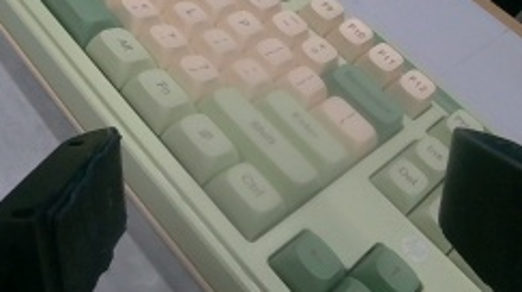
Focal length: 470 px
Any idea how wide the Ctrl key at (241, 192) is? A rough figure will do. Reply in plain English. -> Just about 21 mm.
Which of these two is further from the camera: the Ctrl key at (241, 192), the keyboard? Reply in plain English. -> My answer is the keyboard.
